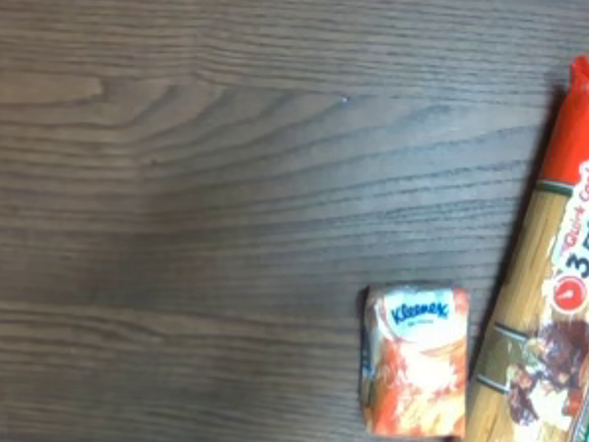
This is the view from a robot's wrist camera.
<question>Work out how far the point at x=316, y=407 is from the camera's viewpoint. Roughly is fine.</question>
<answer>35 cm</answer>
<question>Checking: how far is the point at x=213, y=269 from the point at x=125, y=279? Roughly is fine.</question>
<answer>5 cm</answer>
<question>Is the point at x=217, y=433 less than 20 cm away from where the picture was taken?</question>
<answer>No</answer>
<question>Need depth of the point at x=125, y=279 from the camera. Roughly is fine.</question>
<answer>35 cm</answer>
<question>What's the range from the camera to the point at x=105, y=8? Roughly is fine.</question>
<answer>35 cm</answer>
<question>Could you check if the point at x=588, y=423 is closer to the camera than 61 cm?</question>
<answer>Yes</answer>
